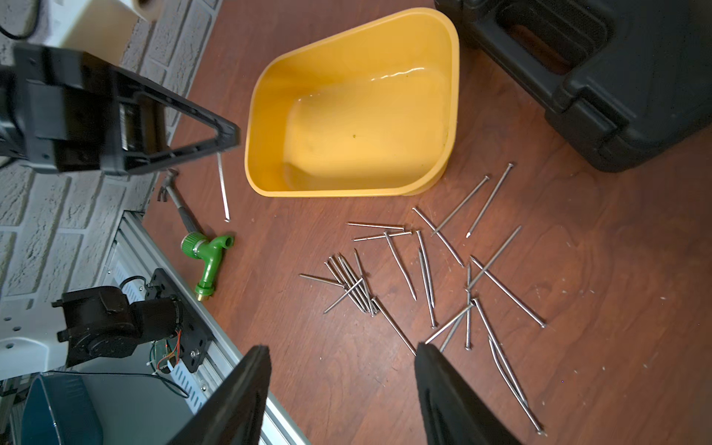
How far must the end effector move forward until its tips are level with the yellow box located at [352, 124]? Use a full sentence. Counting only the direction the gripper points, the yellow box located at [352, 124] is ahead of the jaw tips by 26.4 centimetres.
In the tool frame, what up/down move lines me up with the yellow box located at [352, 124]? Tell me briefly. It's 4.7 centimetres up in the gripper's frame.
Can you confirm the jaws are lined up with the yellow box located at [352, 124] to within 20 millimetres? No
